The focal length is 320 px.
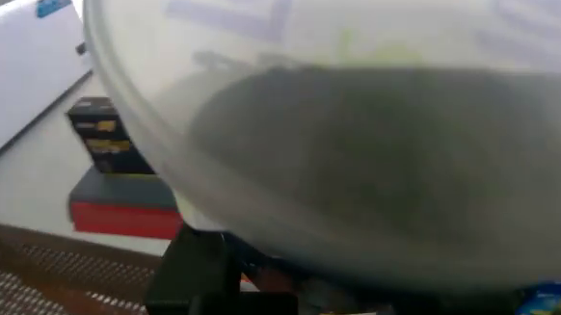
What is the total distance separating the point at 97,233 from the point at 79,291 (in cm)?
8.0

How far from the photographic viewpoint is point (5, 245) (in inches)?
15.87

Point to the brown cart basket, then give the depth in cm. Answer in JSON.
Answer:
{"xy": [33, 270], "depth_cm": 41.1}

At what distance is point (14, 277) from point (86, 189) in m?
0.165

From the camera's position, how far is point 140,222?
1.299 ft

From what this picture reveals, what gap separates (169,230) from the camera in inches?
15.67

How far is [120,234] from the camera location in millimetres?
407

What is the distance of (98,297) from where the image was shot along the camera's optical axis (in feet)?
1.360

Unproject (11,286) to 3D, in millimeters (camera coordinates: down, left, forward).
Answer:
(170, 354, 418)

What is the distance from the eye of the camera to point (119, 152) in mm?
393

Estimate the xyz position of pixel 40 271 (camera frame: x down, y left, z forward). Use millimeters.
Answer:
(147, 311, 411)

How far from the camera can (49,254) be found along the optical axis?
39.9 cm

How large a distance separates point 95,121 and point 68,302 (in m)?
0.246

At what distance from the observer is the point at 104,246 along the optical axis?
392mm

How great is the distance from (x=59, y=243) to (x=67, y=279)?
0.207ft
